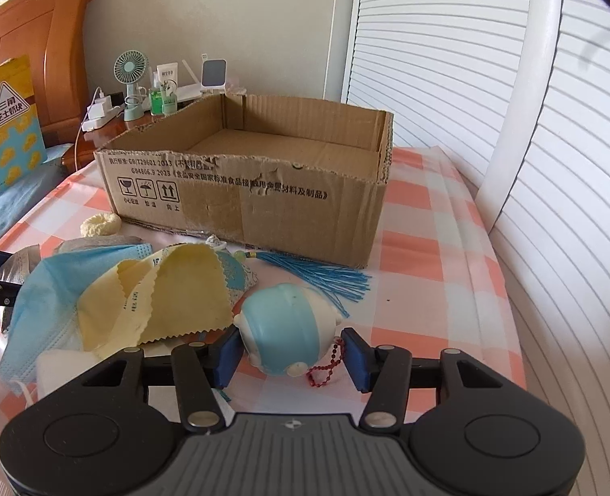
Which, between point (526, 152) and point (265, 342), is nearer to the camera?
point (265, 342)

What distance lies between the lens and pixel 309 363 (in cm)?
12.1

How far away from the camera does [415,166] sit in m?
0.397

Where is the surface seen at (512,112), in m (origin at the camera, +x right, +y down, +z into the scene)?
(0.253, -0.167, 0.273)

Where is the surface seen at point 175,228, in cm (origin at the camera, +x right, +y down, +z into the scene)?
(-11.5, -1.8, 24.8)

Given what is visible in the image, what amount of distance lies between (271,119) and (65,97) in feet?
2.308

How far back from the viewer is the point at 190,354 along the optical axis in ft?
0.282

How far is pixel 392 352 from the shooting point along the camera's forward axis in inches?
3.56

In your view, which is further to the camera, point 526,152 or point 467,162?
point 467,162

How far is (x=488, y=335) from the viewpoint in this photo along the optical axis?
187 millimetres

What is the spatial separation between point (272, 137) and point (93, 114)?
2.070ft

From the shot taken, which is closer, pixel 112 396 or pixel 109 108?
pixel 112 396

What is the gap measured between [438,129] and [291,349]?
52.5 cm

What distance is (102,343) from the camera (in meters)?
0.151

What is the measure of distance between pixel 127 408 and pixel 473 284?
0.840ft

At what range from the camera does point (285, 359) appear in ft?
0.384

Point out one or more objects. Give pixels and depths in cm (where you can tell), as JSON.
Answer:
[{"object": "open cardboard box", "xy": [243, 196], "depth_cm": 20.8}, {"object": "blue tassel", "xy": [323, 277], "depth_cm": 22.5}, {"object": "round blue-and-white toy", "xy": [286, 329], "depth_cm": 11.7}, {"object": "yellow snack bag", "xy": [9, 127]}]

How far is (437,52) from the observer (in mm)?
438
